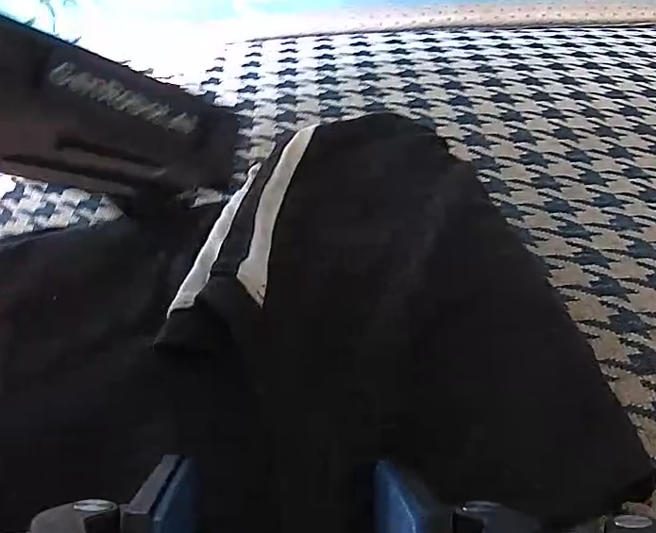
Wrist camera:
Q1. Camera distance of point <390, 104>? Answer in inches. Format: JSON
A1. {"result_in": 15}

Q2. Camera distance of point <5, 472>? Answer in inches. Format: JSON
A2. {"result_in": 7}

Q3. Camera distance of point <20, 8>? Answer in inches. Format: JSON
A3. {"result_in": 20}

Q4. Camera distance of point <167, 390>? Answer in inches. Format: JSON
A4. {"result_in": 8}

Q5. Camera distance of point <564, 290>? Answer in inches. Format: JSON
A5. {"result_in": 10}

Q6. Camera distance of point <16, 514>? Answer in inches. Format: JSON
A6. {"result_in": 6}

